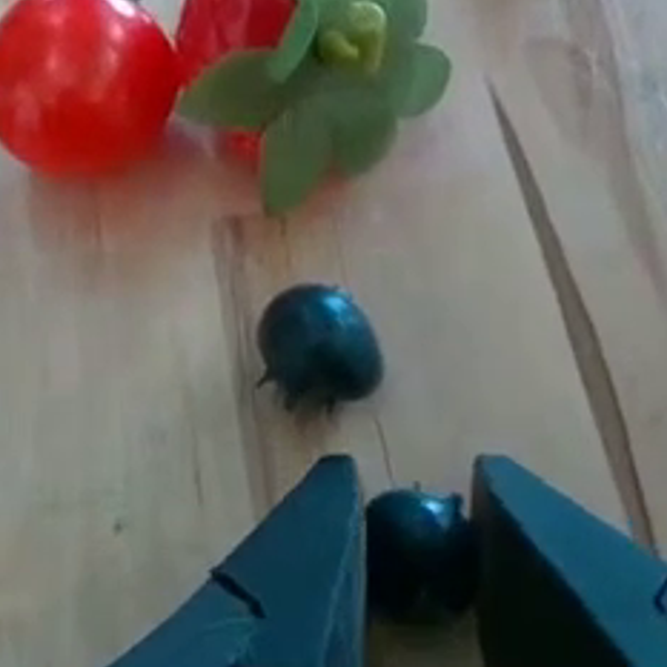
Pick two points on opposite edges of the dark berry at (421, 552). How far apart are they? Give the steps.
Physical size ≈ 1.4 cm
Opposite edges: (418, 490), (425, 624)
Size in the image = √((425 − 418)² + (624 − 490)²) = 134 px
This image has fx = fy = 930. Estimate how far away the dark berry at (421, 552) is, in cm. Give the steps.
Distance from the camera = focal length × physical size / size in the image = 930 × 1.4 / 134 = 9.7 cm
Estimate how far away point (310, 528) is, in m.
0.086
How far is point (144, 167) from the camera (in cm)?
12.9
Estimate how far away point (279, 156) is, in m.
0.119
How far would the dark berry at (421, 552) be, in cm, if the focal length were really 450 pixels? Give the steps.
Distance from the camera = focal length × physical size / size in the image = 450 × 1.4 / 134 = 4.7 cm
